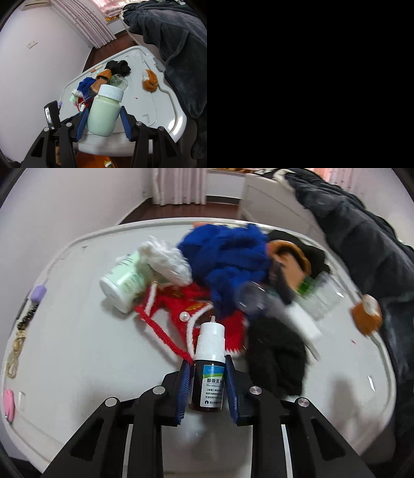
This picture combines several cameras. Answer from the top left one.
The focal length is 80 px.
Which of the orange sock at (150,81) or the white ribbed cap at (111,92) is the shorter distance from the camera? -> the white ribbed cap
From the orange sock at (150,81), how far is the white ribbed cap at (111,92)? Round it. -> ~5 inches
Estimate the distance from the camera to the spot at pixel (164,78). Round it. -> ~7 inches
